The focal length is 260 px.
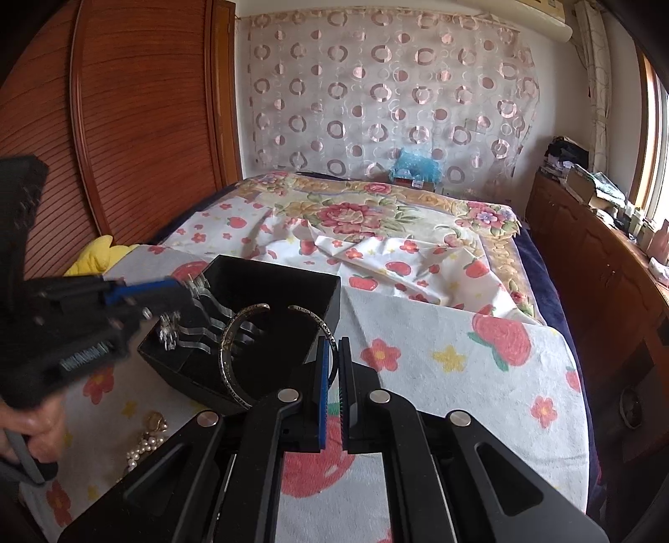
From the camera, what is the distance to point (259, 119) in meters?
1.794

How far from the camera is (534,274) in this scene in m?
0.748

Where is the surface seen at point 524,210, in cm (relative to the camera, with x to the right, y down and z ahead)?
(156.0, -58.0, 161.6)

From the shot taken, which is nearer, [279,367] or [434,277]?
[279,367]

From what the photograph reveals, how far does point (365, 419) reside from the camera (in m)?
0.074

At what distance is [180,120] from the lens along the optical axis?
0.805m

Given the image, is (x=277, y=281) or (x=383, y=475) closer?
(x=383, y=475)

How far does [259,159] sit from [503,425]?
7.779 feet

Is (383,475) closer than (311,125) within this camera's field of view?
Yes

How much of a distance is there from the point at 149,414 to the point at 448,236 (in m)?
1.025

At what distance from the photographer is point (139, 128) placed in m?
0.621

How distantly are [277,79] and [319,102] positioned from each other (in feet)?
1.357

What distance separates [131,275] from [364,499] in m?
0.408

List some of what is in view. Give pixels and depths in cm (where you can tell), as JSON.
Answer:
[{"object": "box", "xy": [322, 293], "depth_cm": 22.0}, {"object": "strawberry-print cloth", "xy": [439, 355], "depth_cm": 21.8}, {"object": "chain", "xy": [167, 330]}, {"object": "silver cuff bangle", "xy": [228, 355]}, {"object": "wooden cabinet", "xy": [594, 267]}, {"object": "bed", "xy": [356, 217], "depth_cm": 102.8}]

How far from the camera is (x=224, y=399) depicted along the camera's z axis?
131 mm

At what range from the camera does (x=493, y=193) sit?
1.629 m

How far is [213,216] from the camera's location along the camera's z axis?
2.963ft

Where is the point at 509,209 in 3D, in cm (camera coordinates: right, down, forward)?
(88.1, -36.1, 103.1)
